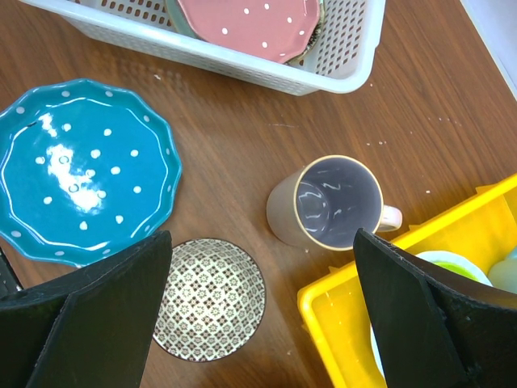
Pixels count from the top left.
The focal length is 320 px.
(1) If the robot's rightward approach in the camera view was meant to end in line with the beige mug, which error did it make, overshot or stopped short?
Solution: stopped short
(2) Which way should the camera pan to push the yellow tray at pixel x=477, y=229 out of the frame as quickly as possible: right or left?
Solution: left
